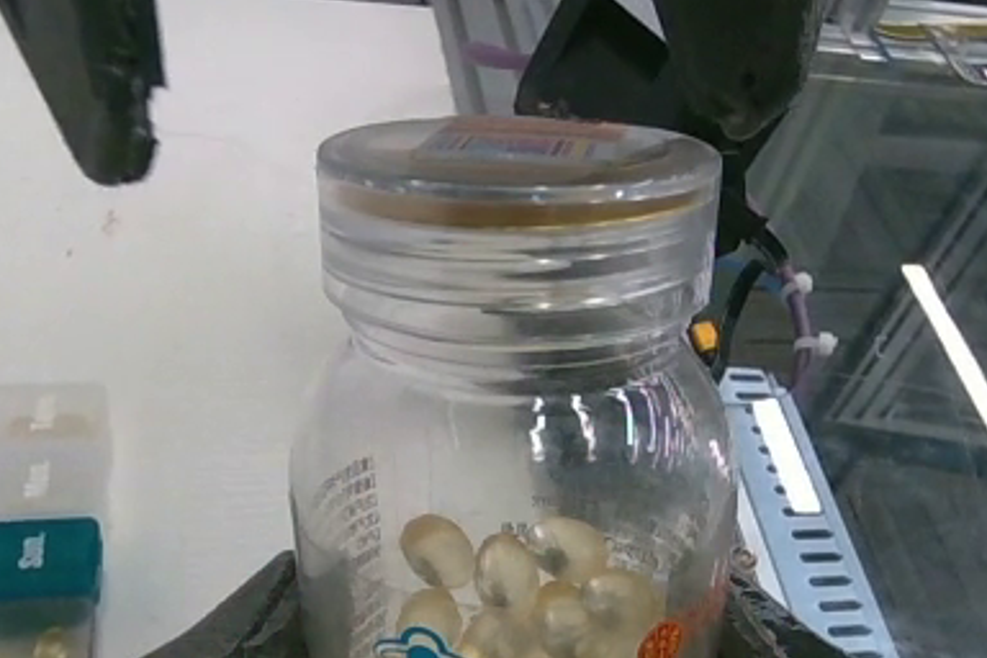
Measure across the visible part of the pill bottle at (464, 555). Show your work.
Actual span ≈ 4.6 cm
Edges: (299, 555), (728, 555)
Span in pixels = 728 - 299 = 429 px
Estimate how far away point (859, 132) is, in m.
0.606
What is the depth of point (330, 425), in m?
0.100
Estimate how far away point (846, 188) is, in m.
0.567
